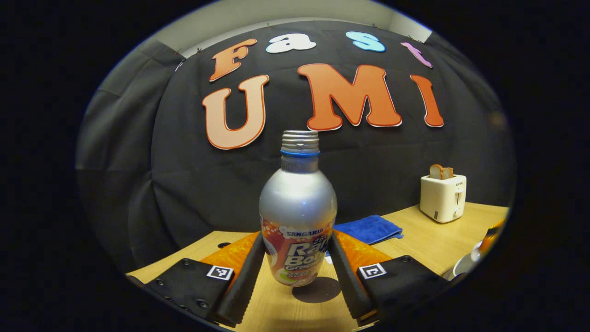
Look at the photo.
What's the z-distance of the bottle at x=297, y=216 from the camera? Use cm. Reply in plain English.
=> I'd say 8.3 cm.
